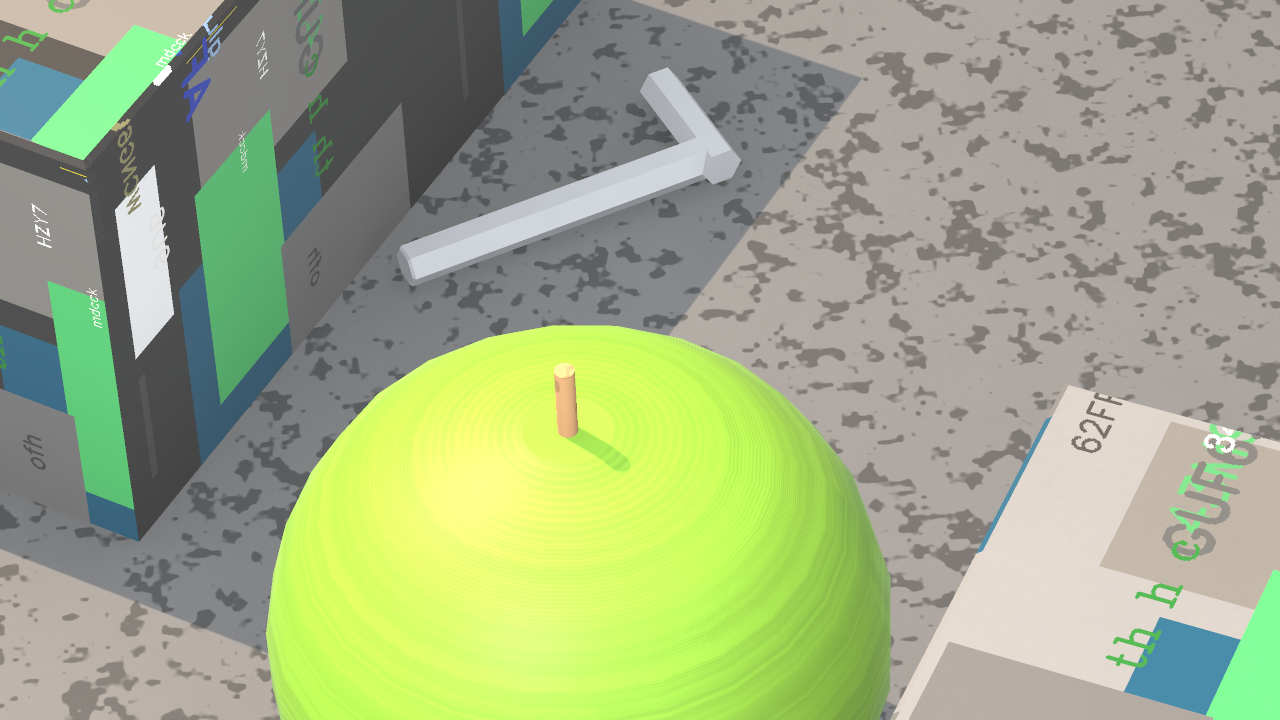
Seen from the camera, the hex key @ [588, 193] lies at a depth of 793 mm.
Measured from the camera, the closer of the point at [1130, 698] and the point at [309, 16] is the point at [1130, 698].
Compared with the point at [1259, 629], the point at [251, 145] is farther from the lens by 141 mm.
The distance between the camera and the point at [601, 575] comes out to 655 mm.
